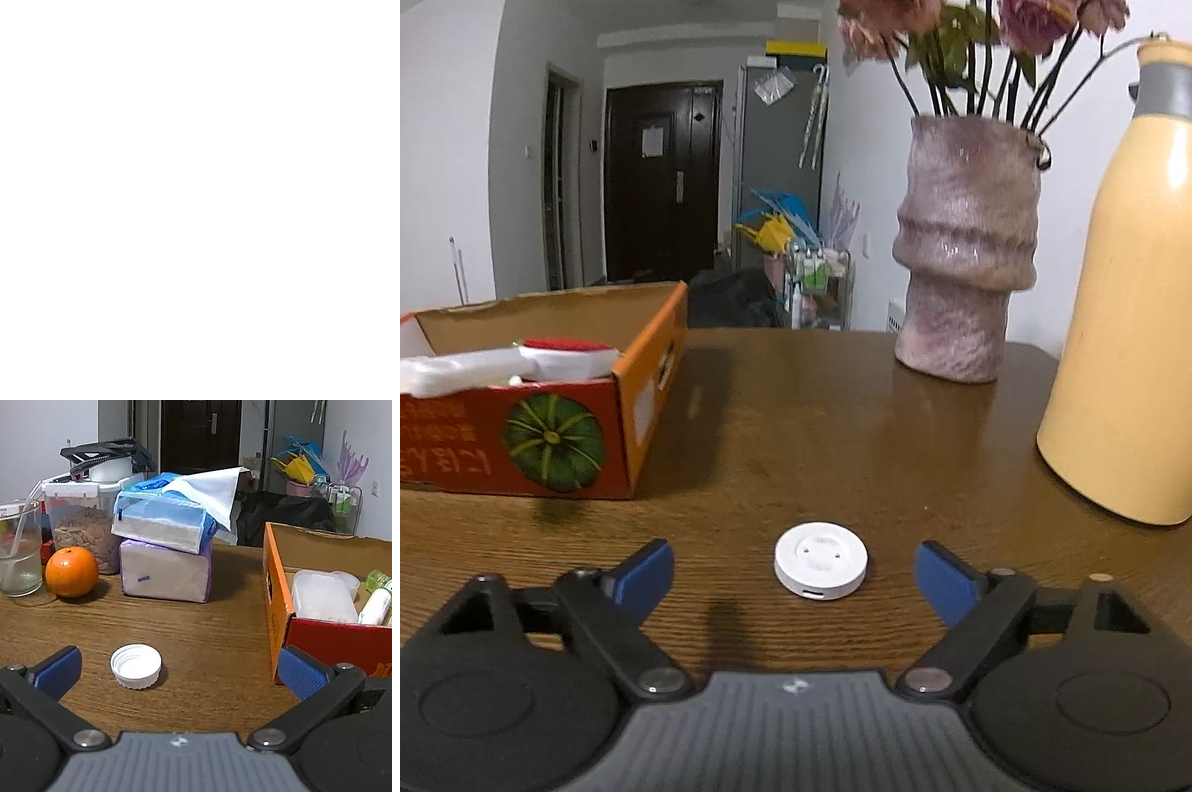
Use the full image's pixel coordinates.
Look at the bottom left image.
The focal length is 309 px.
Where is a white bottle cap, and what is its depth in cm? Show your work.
Pixel: (136, 665)
Opposite edges: (110, 667), (162, 667)
Apparent size = 162 − 110 = 52 px
Real size ≈ 4.1 cm
Distance = focal length × real size ÷ apparent size = 309 × 4.1 ÷ 52 = 24.4 cm
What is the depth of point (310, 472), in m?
2.264
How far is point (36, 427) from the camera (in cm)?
229.5
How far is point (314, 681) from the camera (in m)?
0.101
